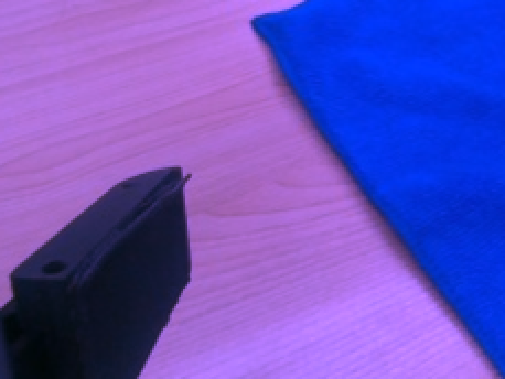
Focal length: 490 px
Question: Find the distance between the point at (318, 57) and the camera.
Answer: 23.2cm

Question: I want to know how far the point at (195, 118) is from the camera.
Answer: 22.1cm

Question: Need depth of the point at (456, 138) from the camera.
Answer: 20.3cm

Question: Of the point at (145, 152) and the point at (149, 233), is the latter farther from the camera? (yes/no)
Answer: no

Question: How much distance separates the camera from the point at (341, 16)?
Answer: 24.5cm

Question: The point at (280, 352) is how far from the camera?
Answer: 16.3cm

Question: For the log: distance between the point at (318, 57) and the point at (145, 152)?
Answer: 9.2cm

